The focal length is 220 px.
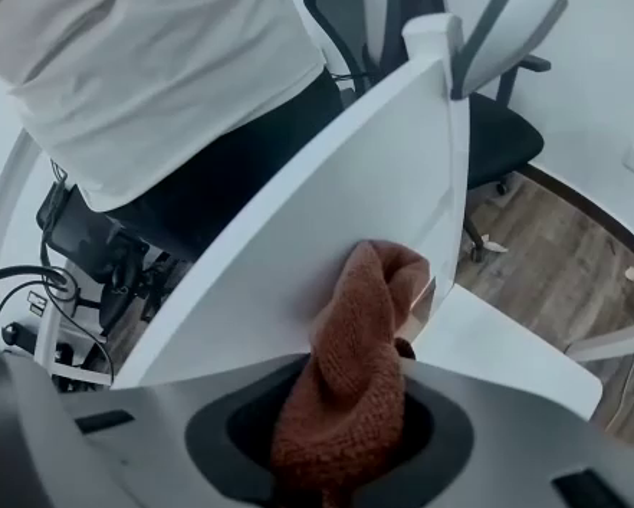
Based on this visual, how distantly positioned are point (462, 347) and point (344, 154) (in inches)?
16.98

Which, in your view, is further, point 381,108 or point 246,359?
point 246,359

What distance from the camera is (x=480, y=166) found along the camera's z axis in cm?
47.4

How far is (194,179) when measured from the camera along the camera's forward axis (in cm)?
23.3

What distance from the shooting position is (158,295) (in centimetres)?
141.2

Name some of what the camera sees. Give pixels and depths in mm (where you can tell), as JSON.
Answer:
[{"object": "cloth", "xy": [352, 369]}, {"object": "white-framed office chair", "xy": [417, 121], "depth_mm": 98}, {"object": "power strip", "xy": [25, 338]}]

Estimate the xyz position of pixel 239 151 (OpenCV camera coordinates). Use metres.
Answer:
(-0.096, -0.122, 0.243)

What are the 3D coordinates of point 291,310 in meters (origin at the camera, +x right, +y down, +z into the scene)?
(-0.014, 0.030, 0.114)

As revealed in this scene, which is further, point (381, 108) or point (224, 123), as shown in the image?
point (224, 123)

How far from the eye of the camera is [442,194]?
15.7cm

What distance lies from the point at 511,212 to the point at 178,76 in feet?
3.808

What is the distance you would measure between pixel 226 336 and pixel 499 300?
36.70 inches

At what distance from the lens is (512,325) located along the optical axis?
30.6 cm

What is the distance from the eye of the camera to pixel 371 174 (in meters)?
0.101

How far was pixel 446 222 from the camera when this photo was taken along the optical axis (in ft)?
0.634

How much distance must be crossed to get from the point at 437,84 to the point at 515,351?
0.456 meters

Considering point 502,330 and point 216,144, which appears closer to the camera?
point 216,144

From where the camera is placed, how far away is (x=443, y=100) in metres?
0.096
